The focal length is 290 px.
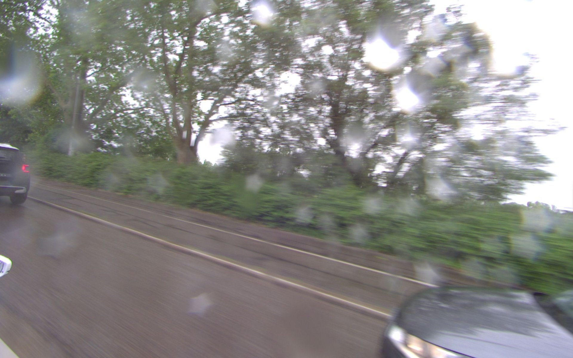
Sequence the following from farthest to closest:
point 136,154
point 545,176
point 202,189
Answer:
point 136,154 > point 202,189 > point 545,176

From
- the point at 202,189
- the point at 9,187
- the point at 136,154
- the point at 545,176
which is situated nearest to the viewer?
the point at 545,176

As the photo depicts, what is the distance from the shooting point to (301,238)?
8388 mm

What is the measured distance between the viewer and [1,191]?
23.7ft

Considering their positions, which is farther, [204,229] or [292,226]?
[292,226]

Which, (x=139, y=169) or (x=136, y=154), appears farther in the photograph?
(x=136, y=154)

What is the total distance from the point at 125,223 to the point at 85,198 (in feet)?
16.1

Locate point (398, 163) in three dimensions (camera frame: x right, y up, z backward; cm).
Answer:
(465, 93, -1233)

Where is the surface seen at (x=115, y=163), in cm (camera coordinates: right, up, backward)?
(-852, 113, -1459)

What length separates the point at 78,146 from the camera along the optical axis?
18230 millimetres

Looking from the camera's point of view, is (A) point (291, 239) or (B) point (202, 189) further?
(B) point (202, 189)

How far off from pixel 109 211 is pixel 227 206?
3609 millimetres

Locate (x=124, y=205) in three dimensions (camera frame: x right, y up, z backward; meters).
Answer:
(-5.57, -0.62, -10.07)

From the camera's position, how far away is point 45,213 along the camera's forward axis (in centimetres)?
769

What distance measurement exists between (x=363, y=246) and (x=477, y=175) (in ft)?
11.4

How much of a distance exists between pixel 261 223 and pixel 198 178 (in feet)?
13.0

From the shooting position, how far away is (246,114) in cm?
1160

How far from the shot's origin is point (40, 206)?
809 cm

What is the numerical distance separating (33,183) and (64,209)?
152cm

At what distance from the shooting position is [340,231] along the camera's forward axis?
8.44 metres

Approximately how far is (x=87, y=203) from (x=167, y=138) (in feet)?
32.5

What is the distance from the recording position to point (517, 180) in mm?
6883

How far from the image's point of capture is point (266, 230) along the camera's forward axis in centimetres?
888
